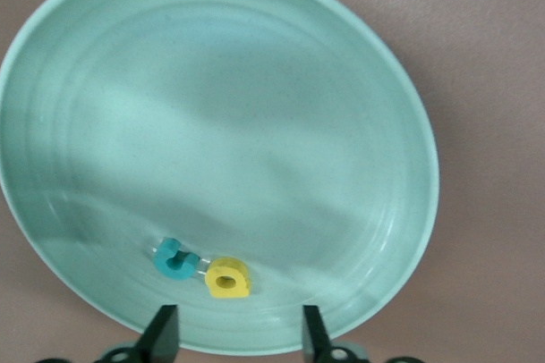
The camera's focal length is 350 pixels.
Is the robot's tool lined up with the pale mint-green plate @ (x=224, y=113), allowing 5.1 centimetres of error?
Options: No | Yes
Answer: No
